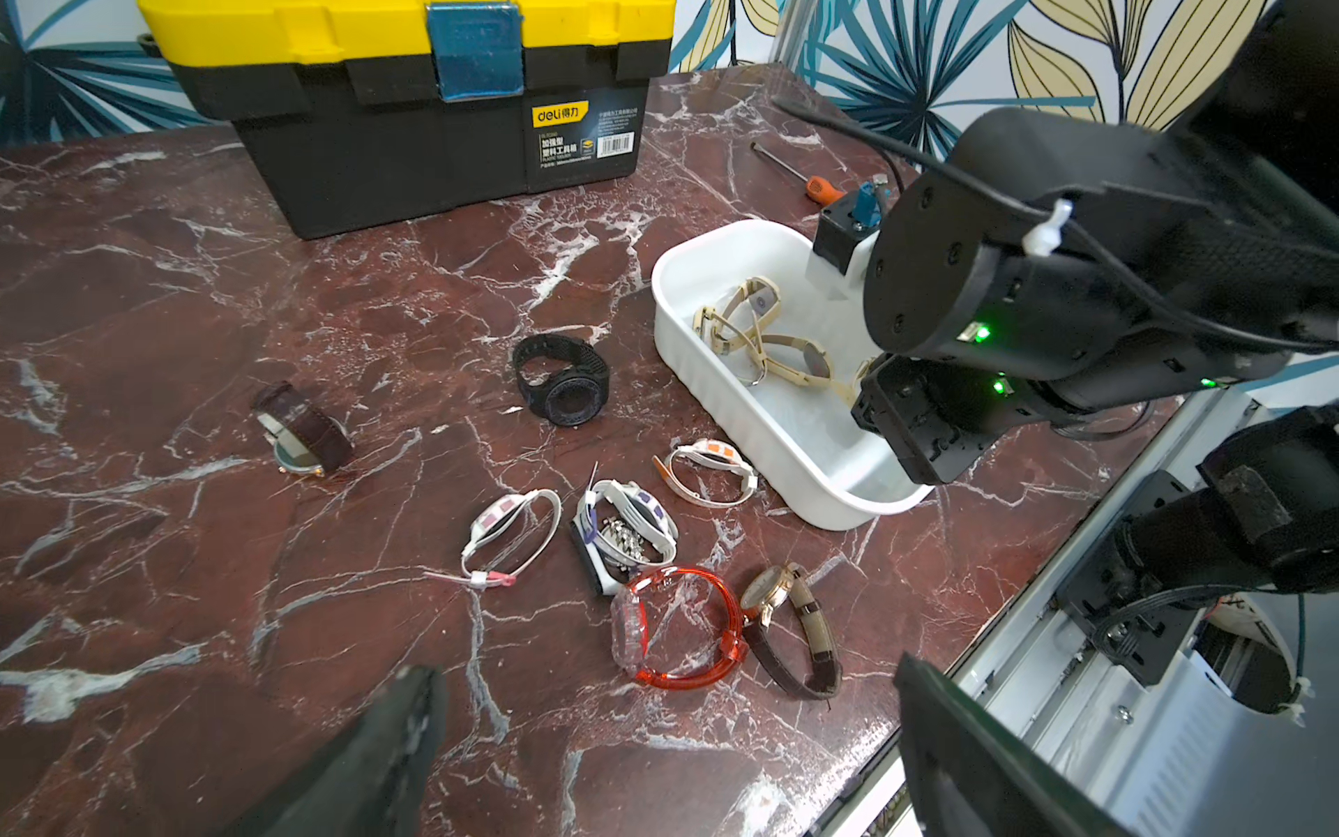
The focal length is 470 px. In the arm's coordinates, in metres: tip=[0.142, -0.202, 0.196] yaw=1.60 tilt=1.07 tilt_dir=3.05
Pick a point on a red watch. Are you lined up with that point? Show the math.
Red watch: at (681, 630)
Where the gripper would land, going straight down: (594, 726)
Error right in the picture ≈ 0.048 m
Error up in the picture ≈ 0.048 m
Picture right, in the arm's axes = (cos(yaw), sin(yaw)) = (cos(1.60), sin(1.60)) = (-0.029, 1.000)
Picture up, in the arm's axes = (-sin(yaw), cos(yaw)) = (-1.000, -0.029)
Move = error right × picture right + error up × picture up = 0.048 × (-0.029, 1.000) + 0.048 × (-1.000, -0.029) = (-0.049, 0.047) m
New position = tip + move = (0.142, -0.202) + (-0.049, 0.047) = (0.093, -0.155) m
Distance to move = √((-0.049)² + 0.047²) = 0.068 m
Lined up (within 0.02 m)? 0.068 ≥ 0.02, so no
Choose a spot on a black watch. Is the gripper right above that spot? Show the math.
Black watch: at (564, 380)
Where the gripper would land, going straight down: (594, 726)
Error right in the picture ≈ -0.039 m
Error up in the picture ≈ 0.183 m
Picture right, in the arm's axes = (cos(yaw), sin(yaw)) = (cos(1.60), sin(1.60)) = (-0.029, 1.000)
Picture up, in the arm's axes = (-sin(yaw), cos(yaw)) = (-1.000, -0.029)
Move = error right × picture right + error up × picture up = -0.039 × (-0.029, 1.000) + 0.183 × (-1.000, -0.029) = (-0.182, -0.044) m
New position = tip + move = (0.142, -0.202) + (-0.182, -0.044) = (-0.040, -0.246) m
Distance to move = √((-0.182)² + (-0.044)²) = 0.187 m
Lined up (within 0.02 m)? 0.187 ≥ 0.02, so no
